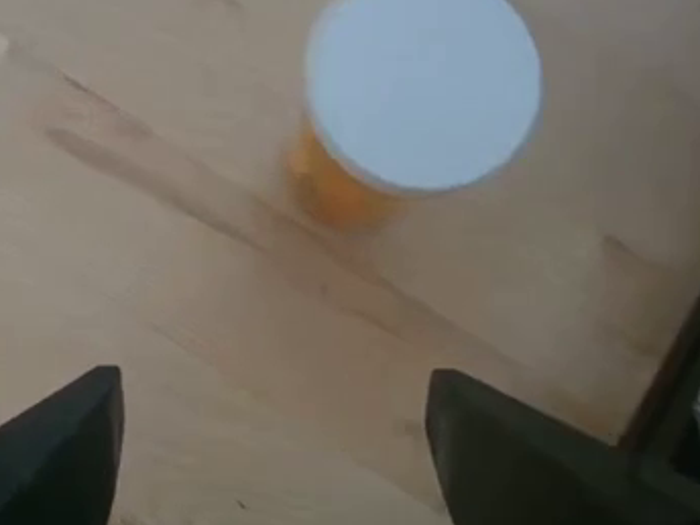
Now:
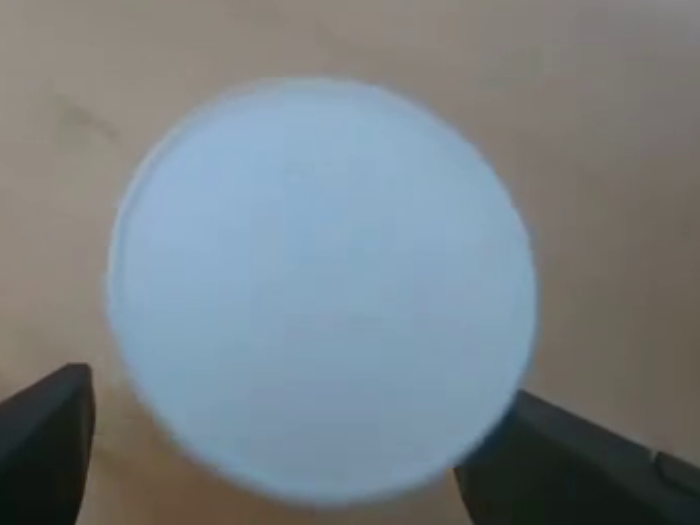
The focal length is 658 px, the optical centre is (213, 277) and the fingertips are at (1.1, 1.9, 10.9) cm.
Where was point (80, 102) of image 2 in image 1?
out of view
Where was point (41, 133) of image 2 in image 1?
[185, 5]
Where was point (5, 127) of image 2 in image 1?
out of view
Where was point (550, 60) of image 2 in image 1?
out of view
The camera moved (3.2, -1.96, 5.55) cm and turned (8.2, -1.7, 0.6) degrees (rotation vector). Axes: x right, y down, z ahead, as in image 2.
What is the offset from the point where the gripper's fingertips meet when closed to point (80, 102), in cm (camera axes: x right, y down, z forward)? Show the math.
Same point in image 1: out of view, so can't triangulate
Depth by eye ~ 13.5 cm
Right of the camera = (x - centre x) * depth / focal length = (80 - 213) * 13.5 / 658 = -2.7 cm
Down from the camera = (y - centre y) * depth / focal length = (102 - 277) * 13.5 / 658 = -3.6 cm
Offset = (right, down, depth) - fingertips = (-2.7, -3.6, 13.5) - (1.1, 1.9, 10.9) = (-3.8, -5.5, 2.6) cm
Is that point where the fingertips would close? no
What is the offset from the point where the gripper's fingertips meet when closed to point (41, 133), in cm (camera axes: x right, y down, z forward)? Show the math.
Same point in image 1: (185, 5)
Lens distortion: small
Corrected for the turn = (185, 5) rotated by (-8.2, 1.7, -0.6) degrees = (203, 110)
Shift in x = 203 - 41 = 162 px
Pixels from centre = 203 - 213 = -10 px
Depth = (focal length * move right - pixels from centre * move ahead) / shift = (658 * 3.2 - (-10) * 5.55) / 162 = (2105.6 - (-55.5)) / 162 = 2161.1 / 162 = 13.3 cm
Right of the camera = (x - centre x) * depth / focal length = (41 - 213) * 13.3 / 658 = -3.5 cm
Down from the camera = (y - centre y) * depth / focal length = (133 - 277) * 13.3 / 658 = -2.9 cm
Offset = (right, down, depth) - fingertips = (-3.5, -2.9, 13.3) - (1.1, 1.9, 10.9) = (-4.6, -4.8, 2.4) cm
Is that point where the fingertips would close? no
